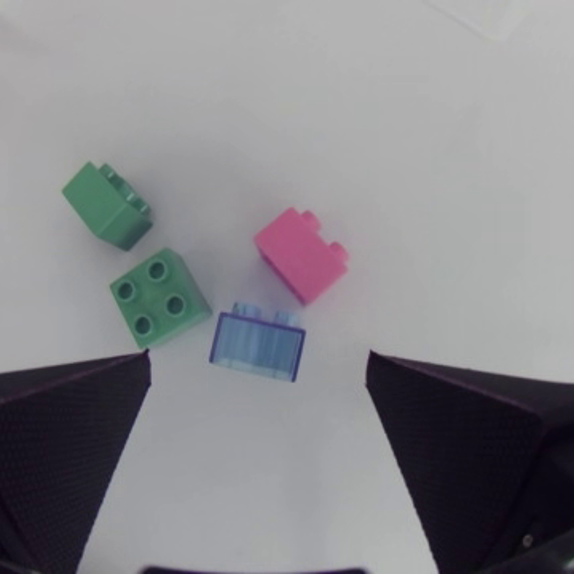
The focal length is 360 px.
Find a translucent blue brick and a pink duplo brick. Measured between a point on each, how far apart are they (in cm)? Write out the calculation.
Translucent blue brick: at (257, 345), depth ≈ 12.5 cm
Pink duplo brick: at (303, 260), depth ≈ 12.9 cm
Difference in the image plane ≈ 3.4 cm
Depth difference = 12.9 - 12.5 = 0.4 cm
Distance = √(difference in the image plane² + depth difference²) = √(3.4² + 0.4²) = 3.4 cm
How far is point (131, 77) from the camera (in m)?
0.184
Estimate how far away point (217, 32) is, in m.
0.183
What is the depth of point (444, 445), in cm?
6.3
